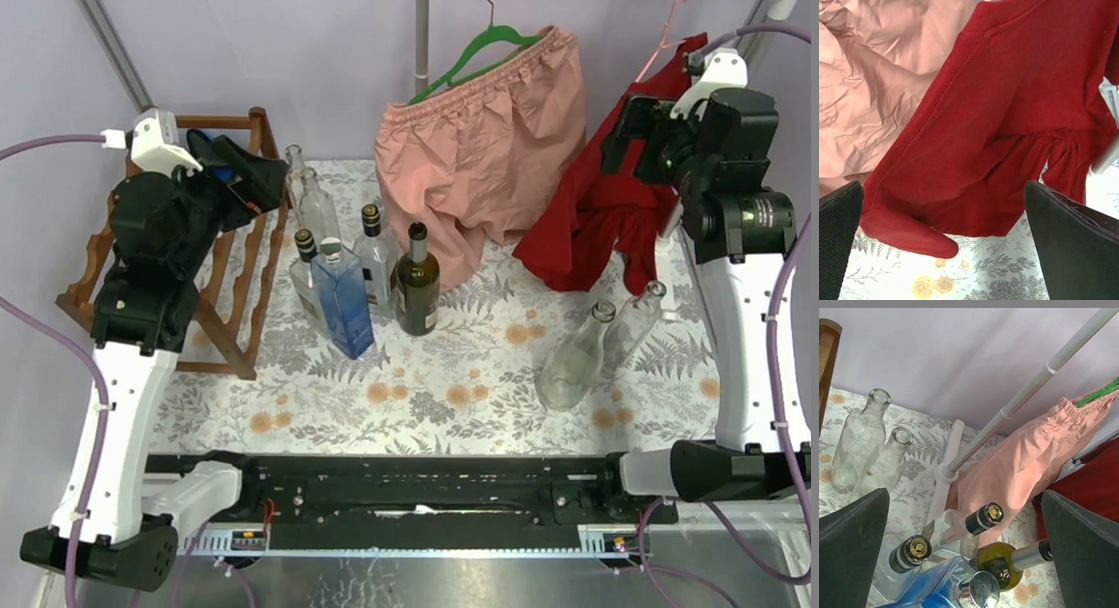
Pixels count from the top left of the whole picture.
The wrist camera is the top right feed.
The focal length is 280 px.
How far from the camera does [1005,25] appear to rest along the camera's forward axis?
193 mm

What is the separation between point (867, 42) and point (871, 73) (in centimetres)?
4.9

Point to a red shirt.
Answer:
[1012,114]

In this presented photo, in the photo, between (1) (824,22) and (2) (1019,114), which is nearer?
(1) (824,22)

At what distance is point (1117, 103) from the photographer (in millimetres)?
634

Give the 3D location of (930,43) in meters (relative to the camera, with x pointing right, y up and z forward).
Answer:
(-0.053, 0.145, 0.384)

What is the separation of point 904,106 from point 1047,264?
0.378 meters

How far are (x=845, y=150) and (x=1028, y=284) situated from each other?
0.380 metres

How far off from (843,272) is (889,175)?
0.326ft

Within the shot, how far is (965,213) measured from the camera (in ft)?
1.716

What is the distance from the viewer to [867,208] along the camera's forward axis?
214 millimetres

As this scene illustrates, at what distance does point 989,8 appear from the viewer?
17.4 centimetres

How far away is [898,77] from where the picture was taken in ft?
1.380

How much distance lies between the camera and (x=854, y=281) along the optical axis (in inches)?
20.30

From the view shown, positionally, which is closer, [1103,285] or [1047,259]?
[1103,285]

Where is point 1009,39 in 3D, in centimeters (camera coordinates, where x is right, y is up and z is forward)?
(2.9, 8.2, 21.2)

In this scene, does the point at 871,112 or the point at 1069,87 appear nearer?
the point at 871,112

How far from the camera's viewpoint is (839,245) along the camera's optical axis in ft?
0.366
